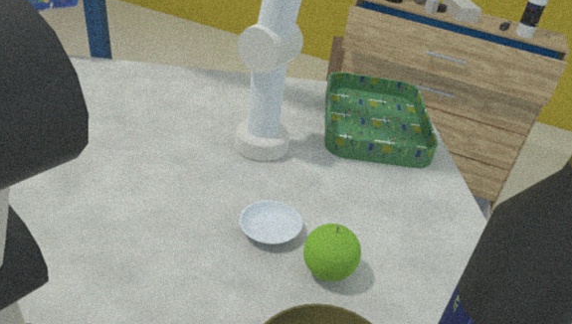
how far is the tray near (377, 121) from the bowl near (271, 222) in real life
14.8 inches

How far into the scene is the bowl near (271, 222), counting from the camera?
25.4 inches

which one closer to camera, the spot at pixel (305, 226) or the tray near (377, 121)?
the spot at pixel (305, 226)

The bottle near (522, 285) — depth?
12.2 inches

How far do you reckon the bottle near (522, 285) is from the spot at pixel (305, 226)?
14.5 inches

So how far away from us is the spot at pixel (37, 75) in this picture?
7.8 inches

